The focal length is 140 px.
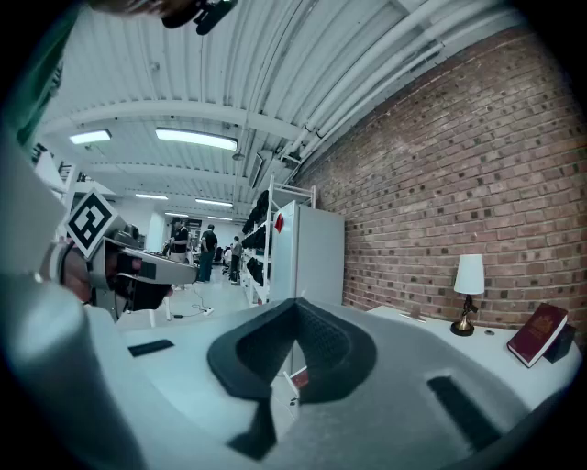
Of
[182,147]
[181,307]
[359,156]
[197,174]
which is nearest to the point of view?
[359,156]

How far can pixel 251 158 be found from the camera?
259.9cm

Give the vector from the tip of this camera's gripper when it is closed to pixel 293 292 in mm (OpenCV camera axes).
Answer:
(-14, 394, 868)

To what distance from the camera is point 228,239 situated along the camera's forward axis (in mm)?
4739

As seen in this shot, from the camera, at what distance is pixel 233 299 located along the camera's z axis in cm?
272.7

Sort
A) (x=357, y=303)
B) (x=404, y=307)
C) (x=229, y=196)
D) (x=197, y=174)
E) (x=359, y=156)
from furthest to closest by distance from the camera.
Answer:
(x=229, y=196), (x=197, y=174), (x=359, y=156), (x=357, y=303), (x=404, y=307)

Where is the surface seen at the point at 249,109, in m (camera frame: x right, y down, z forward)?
(-0.614, -1.637, 1.446)

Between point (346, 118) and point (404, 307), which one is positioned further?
point (346, 118)

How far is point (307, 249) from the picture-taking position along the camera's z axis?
3.511 feet

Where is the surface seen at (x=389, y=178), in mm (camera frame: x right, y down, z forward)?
(740, -423, 936)

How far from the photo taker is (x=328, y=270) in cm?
114.1

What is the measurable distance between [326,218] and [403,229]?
607 mm

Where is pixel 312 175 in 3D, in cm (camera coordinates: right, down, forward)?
(25.8, -88.3, 207.7)

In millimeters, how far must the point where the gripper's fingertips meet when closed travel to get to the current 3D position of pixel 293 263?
912

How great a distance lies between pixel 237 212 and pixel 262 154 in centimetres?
286.5

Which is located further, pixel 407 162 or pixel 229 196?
pixel 229 196

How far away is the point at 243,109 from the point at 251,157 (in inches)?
45.71

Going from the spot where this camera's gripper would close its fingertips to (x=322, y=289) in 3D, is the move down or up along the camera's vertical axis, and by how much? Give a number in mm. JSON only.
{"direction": "down", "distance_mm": 428}

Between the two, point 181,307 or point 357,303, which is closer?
point 357,303

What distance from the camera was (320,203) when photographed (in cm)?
181.2

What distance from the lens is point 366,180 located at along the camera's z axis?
3.760 ft

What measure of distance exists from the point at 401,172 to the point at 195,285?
4671 millimetres

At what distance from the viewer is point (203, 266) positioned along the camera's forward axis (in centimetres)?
350.6

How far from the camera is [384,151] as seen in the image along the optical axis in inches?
37.88

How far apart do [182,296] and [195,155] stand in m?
3.043

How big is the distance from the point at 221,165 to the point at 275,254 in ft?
9.252

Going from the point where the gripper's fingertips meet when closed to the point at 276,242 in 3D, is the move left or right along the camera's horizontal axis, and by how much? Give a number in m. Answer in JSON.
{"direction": "left", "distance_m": 0.180}
